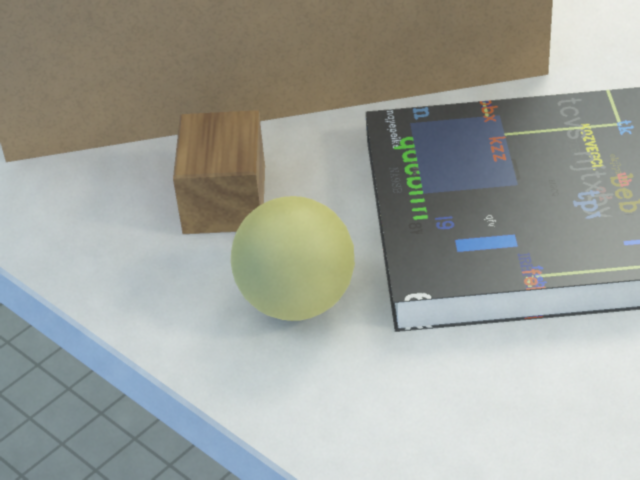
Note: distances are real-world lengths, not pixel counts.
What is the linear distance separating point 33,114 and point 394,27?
194mm

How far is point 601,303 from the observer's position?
643 millimetres

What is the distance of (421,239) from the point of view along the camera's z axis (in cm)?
65.9

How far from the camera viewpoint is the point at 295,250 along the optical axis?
0.61m

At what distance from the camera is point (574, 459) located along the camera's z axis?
585 millimetres

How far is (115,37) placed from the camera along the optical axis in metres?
0.71

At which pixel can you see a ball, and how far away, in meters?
[292,258], 0.615 meters

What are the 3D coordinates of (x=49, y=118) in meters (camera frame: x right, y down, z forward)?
(-0.142, -0.064, 0.738)

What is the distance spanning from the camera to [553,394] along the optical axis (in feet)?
2.01

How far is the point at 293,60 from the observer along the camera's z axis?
74.2 centimetres

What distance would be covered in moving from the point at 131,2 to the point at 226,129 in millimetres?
79

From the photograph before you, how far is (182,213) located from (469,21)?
7.38 inches

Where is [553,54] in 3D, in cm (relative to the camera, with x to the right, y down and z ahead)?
(13.2, -10.5, 79.3)

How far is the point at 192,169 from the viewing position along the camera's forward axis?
67.8 cm

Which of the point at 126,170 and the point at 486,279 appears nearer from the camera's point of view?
the point at 486,279

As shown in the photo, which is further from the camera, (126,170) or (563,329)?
(126,170)

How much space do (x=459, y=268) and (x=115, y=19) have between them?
0.709ft

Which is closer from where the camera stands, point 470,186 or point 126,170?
point 470,186
